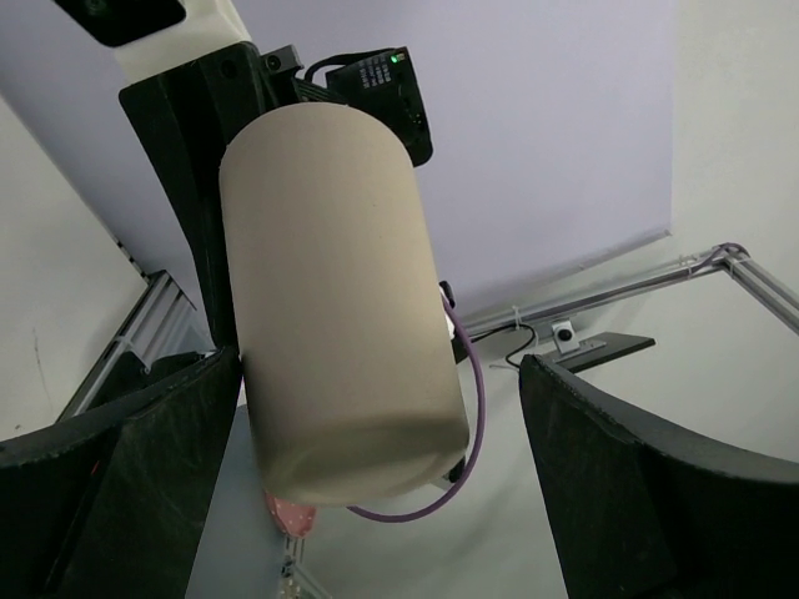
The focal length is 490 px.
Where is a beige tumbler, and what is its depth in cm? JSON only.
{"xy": [356, 404], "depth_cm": 11.9}
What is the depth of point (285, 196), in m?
0.15
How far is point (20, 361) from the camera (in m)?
0.53
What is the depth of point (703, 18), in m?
0.71
